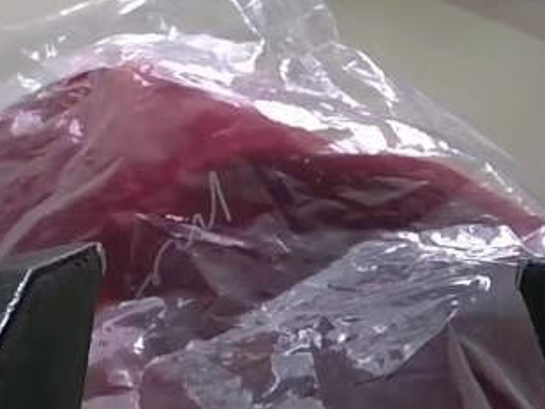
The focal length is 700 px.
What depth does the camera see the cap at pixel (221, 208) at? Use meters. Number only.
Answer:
0.139
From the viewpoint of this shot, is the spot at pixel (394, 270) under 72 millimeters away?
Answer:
no
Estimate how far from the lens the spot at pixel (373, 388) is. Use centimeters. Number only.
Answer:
10.9
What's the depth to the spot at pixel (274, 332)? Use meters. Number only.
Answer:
0.118
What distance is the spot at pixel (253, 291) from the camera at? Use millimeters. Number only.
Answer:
126
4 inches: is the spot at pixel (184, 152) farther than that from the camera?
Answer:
yes
